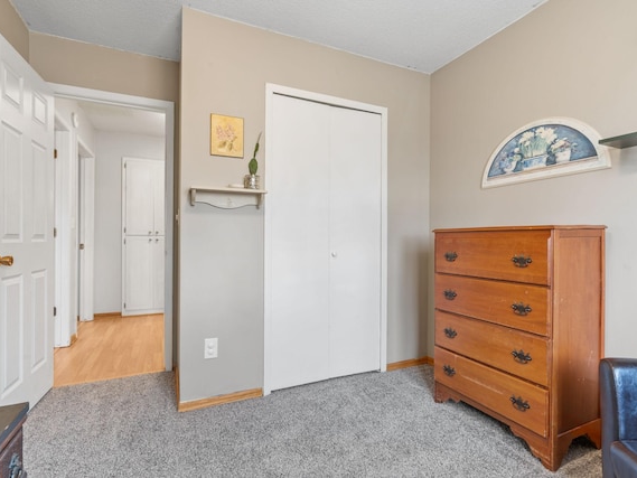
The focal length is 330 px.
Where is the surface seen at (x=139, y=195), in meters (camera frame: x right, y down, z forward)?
(-2.42, -0.59, 4.37)

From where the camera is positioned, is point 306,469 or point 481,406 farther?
point 481,406

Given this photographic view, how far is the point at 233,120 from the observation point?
211 centimetres

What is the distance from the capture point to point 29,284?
1.88 metres

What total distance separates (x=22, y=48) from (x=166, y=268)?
1.72 m

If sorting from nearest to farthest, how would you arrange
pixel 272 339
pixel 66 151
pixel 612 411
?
1. pixel 612 411
2. pixel 272 339
3. pixel 66 151

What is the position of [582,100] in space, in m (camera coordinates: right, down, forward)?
(1.41, -0.74, 1.80)

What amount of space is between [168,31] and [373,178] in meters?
1.75

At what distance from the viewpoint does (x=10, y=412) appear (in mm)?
671

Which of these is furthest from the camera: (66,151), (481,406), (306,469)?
(66,151)

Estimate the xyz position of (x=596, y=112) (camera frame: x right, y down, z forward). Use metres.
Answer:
(1.43, -0.65, 1.75)

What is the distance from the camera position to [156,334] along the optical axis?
3.55m

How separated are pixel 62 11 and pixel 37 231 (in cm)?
136

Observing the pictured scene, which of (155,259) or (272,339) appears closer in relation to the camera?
(272,339)

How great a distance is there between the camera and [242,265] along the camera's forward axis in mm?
2140

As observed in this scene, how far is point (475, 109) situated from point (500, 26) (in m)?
0.51

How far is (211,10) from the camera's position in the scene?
6.55ft

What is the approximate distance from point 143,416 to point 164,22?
244cm

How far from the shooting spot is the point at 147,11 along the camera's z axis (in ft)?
6.54

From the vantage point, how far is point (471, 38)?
232 centimetres

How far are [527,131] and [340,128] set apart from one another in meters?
1.20

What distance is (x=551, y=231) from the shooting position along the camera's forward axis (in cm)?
151

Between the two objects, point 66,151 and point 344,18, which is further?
point 66,151
